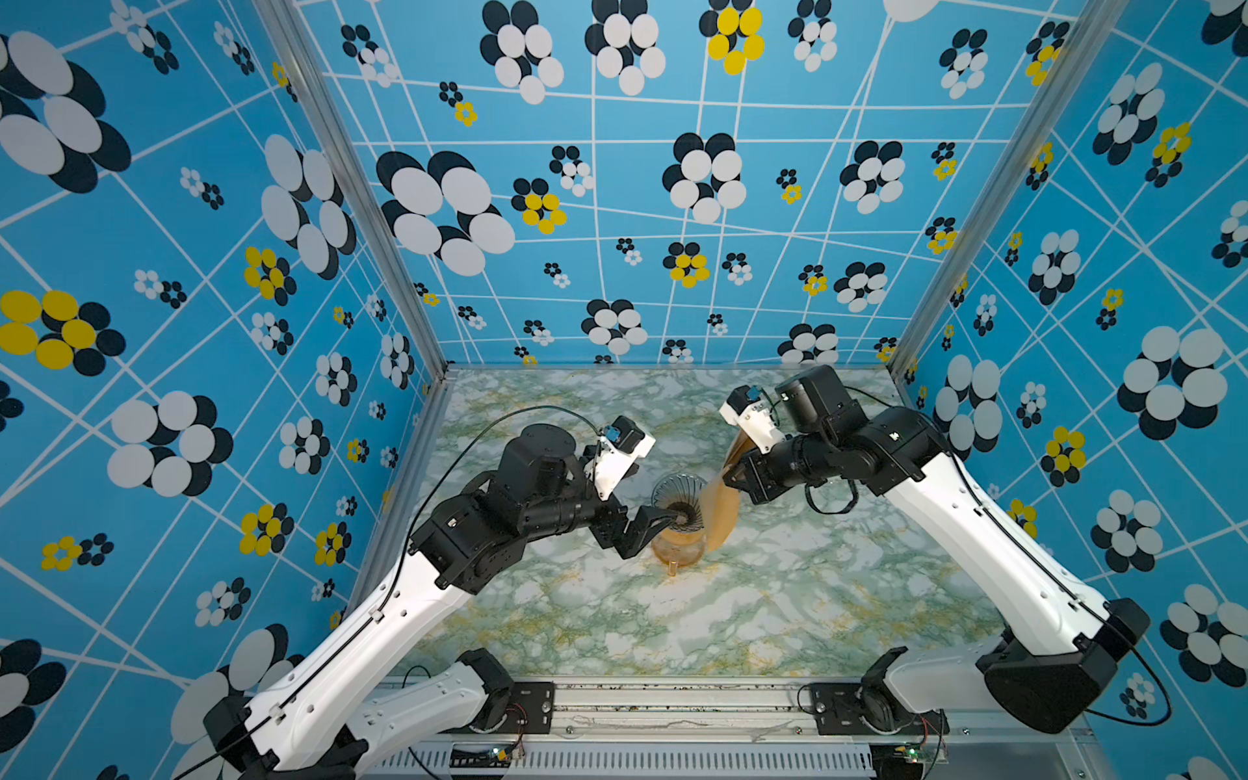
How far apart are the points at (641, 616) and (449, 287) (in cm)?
82.0
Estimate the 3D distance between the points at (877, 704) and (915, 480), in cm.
39.8
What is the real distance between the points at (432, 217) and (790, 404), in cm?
80.7
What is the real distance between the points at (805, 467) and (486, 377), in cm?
88.2
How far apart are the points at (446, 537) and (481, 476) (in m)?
0.070
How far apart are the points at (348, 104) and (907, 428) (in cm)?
98.3
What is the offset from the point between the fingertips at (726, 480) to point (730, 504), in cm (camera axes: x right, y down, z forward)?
0.6, 3.5, -0.5
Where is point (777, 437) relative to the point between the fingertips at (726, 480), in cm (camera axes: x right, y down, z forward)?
5.4, -6.6, -7.0
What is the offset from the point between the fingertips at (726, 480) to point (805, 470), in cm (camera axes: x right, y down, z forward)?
7.3, -2.9, -12.3
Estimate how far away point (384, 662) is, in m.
0.416
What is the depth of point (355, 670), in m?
0.398
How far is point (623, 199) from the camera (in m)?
0.944
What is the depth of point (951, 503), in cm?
43.6
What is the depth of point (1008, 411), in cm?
90.3
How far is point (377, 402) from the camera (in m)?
0.998
